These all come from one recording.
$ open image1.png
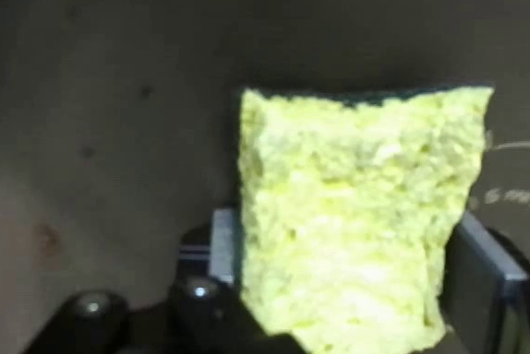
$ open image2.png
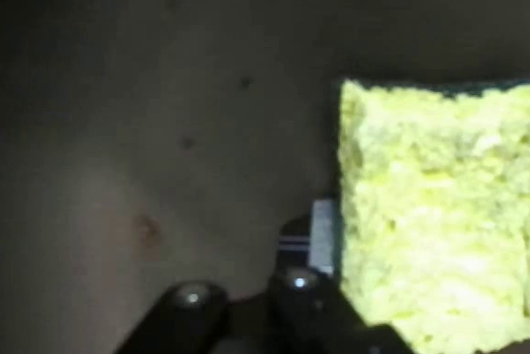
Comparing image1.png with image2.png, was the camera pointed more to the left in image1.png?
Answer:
No
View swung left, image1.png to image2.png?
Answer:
Yes
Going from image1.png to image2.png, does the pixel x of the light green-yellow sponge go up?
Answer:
Yes
